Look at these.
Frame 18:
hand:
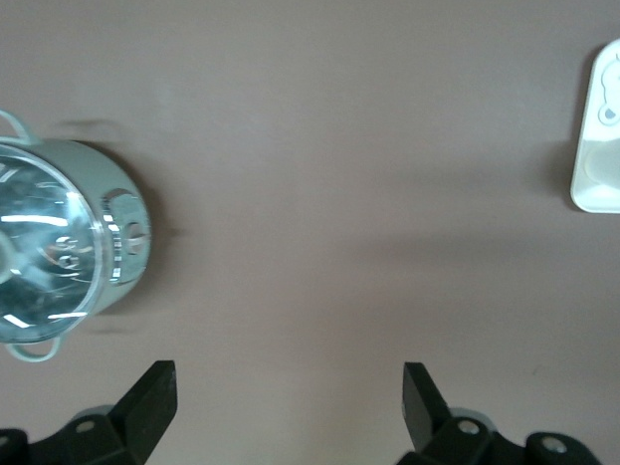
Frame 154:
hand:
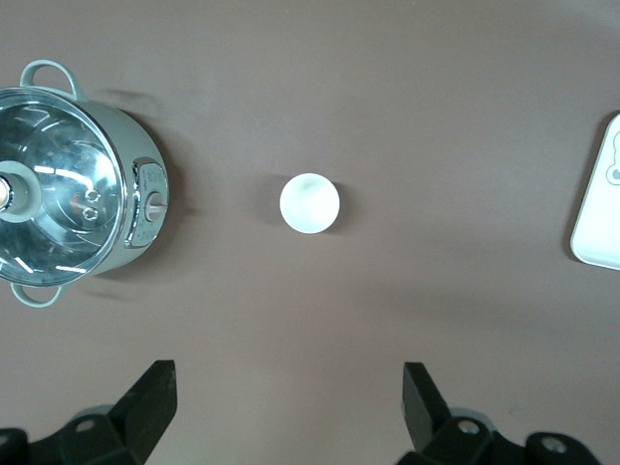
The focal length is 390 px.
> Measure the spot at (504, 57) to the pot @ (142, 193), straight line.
52.1 centimetres
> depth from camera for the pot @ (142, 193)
48.9 centimetres
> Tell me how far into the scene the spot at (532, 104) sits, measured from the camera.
53.8 centimetres
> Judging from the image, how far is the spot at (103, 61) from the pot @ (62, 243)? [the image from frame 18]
25.4 centimetres
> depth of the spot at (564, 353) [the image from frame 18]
58.2 centimetres
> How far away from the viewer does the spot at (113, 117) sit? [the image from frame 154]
50.4 centimetres
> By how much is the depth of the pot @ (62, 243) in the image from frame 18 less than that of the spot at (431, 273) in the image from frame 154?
9.6 centimetres
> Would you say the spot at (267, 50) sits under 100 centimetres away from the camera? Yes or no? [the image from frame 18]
yes
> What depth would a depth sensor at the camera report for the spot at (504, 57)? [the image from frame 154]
53.2 centimetres
